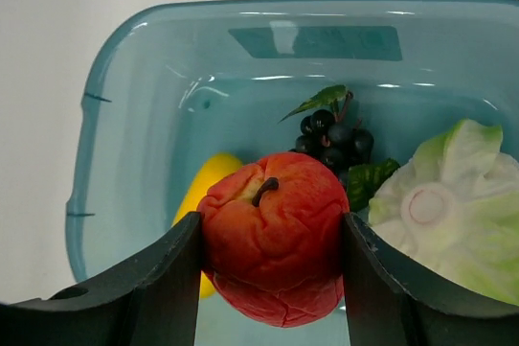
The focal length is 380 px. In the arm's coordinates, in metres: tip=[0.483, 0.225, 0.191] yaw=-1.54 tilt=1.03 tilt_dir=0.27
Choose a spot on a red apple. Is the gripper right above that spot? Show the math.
Red apple: at (272, 216)
Going straight down, the gripper lands at: (274, 219)
Error right in the picture ≈ 0.007 m
Error up in the picture ≈ 0.002 m
Picture right, in the arm's axes = (cos(yaw), sin(yaw)) = (cos(-1.54), sin(-1.54)) = (0.031, -1.000)
Picture up, in the arm's axes = (-sin(yaw), cos(yaw)) = (1.000, 0.031)
Move = error right * picture right + error up * picture up = 0.007 * (0.031, -1.000) + 0.002 * (1.000, 0.031) = (0.002, -0.007) m
Target = tip + move = (0.483, 0.225) + (0.002, -0.007) = (0.485, 0.218) m
Length of the move = sqrt(0.002^2 + (-0.007)^2) = 0.007 m
Lined up (within 0.02 m)? 0.007 < 0.02, so yes
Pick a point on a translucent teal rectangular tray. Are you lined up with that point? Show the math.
Translucent teal rectangular tray: at (191, 81)
Going straight down, the gripper lands at: (274, 219)
Error right in the picture ≈ -0.144 m
Error up in the picture ≈ 0.123 m
Picture right, in the arm's axes = (cos(yaw), sin(yaw)) = (cos(-1.54), sin(-1.54)) = (0.031, -1.000)
Picture up, in the arm's axes = (-sin(yaw), cos(yaw)) = (1.000, 0.031)
Move = error right * picture right + error up * picture up = -0.144 * (0.031, -1.000) + 0.123 * (1.000, 0.031) = (0.119, 0.148) m
Target = tip + move = (0.483, 0.225) + (0.119, 0.148) = (0.602, 0.373) m
Length of the move = sqrt(0.119^2 + 0.148^2) = 0.190 m
Lined up (within 0.02 m)? 0.190 >= 0.02, so no
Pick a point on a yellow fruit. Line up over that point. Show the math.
Yellow fruit: at (221, 165)
Going straight down, the gripper lands at: (274, 219)
Error right in the picture ≈ -0.100 m
Error up in the picture ≈ 0.041 m
Picture right, in the arm's axes = (cos(yaw), sin(yaw)) = (cos(-1.54), sin(-1.54)) = (0.031, -1.000)
Picture up, in the arm's axes = (-sin(yaw), cos(yaw)) = (1.000, 0.031)
Move = error right * picture right + error up * picture up = -0.100 * (0.031, -1.000) + 0.041 * (1.000, 0.031) = (0.038, 0.101) m
Target = tip + move = (0.483, 0.225) + (0.038, 0.101) = (0.521, 0.326) m
Length of the move = sqrt(0.038^2 + 0.101^2) = 0.108 m
Lined up to begin with (within 0.02 m)? 0.108 >= 0.02, so no
